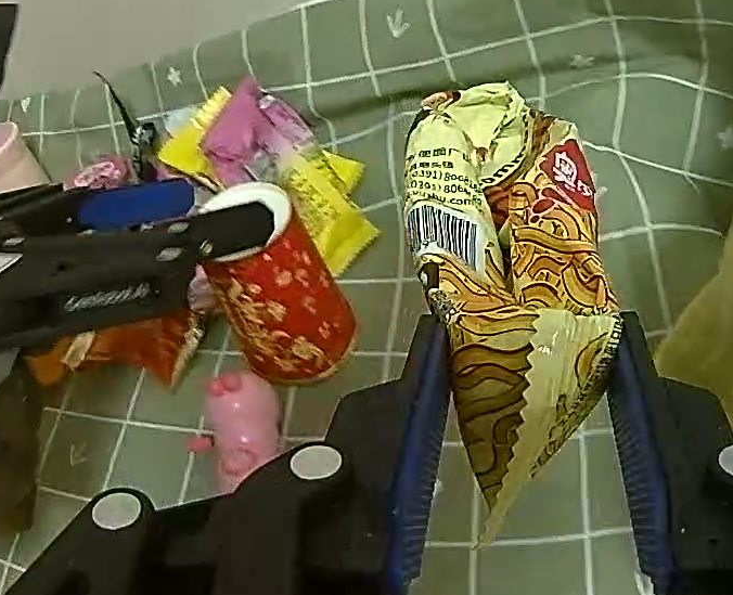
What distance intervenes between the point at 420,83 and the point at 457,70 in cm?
2.3

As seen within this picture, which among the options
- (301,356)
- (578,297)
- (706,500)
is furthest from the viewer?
(301,356)

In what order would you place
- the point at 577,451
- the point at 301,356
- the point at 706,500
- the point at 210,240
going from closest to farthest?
1. the point at 706,500
2. the point at 210,240
3. the point at 577,451
4. the point at 301,356

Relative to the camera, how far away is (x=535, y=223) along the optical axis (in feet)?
0.445

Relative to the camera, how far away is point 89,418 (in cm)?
36.0

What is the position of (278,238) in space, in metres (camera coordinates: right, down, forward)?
(-0.038, -0.024, 0.288)

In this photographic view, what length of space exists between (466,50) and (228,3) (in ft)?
0.583

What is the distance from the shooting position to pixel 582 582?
0.788ft

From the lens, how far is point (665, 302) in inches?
11.20

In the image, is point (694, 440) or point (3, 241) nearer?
point (694, 440)

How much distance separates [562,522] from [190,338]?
0.214 m

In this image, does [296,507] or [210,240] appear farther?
[210,240]

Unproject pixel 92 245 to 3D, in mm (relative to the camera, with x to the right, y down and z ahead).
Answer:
(-88, -13, 202)

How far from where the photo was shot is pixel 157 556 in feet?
0.256

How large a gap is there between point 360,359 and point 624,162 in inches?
6.58

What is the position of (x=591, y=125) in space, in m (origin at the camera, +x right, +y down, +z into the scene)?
(0.114, -0.087, 0.321)

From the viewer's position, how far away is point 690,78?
0.317m

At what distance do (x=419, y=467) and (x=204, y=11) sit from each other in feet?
1.356

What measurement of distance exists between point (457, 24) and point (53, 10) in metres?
0.329

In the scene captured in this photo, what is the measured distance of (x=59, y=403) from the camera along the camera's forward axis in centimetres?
37.2

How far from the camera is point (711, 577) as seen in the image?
64 millimetres

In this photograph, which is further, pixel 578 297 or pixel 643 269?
pixel 643 269

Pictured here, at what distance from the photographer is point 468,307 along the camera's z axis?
0.125m
